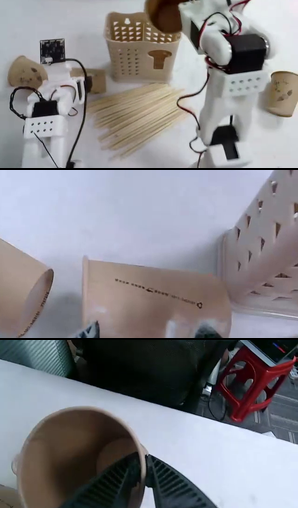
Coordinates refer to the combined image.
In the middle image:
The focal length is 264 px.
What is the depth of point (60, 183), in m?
0.24
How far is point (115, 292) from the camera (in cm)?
13.9
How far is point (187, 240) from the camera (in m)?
0.22
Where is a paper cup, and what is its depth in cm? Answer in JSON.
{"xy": [155, 310], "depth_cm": 14.0}
